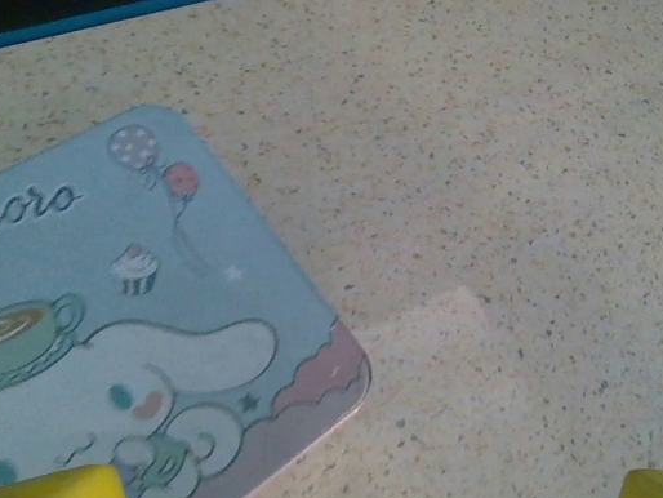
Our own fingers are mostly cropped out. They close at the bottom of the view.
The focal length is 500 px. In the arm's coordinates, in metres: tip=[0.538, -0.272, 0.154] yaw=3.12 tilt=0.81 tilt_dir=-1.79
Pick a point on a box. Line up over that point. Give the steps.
Box: at (142, 363)
Going straight down, the gripper lands at: (309, 482)
Error right in the picture ≈ -0.057 m
Error up in the picture ≈ 0.035 m
Picture right, in the arm's axes = (cos(yaw), sin(yaw)) = (cos(3.12), sin(3.12)) = (-1.000, 0.022)
Picture up, in the arm's axes = (-sin(yaw), cos(yaw)) = (-0.022, -1.000)
Move = error right · picture right + error up · picture up = -0.057 · (-1.000, 0.022) + 0.035 · (-0.022, -1.000) = (0.056, -0.036) m
Target = tip + move = (0.538, -0.272) + (0.056, -0.036) = (0.594, -0.308) m
Distance to move = √(0.056² + (-0.036)²) = 0.067 m
Lined up before moving (within 0.02 m)? 0.067 ≥ 0.02, so no
